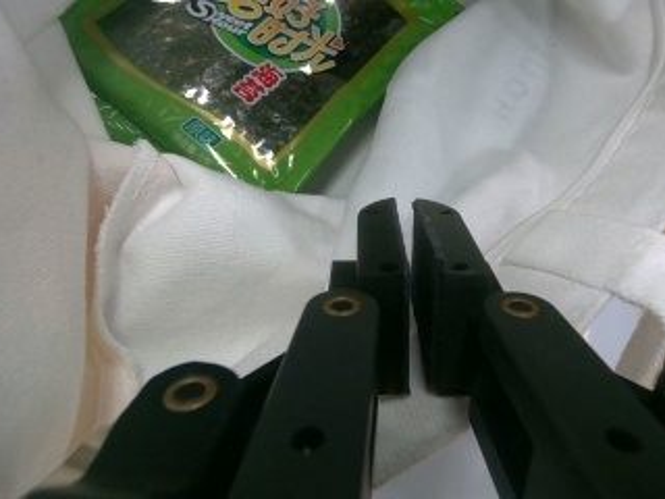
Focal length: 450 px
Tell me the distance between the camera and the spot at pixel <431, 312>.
Estimated at 0.084 m.
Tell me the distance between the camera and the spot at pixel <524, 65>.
Estimated at 0.172 m.
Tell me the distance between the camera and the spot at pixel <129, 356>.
Estimated at 0.110 m.
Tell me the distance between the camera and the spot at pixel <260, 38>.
Estimated at 0.176 m.
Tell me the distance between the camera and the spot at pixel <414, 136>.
Estimated at 0.140 m.
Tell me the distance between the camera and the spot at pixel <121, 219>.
Estimated at 0.118 m.
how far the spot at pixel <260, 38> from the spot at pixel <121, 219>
roughly 0.097 m
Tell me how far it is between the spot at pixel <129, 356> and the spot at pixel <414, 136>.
It comes to 0.099 m.
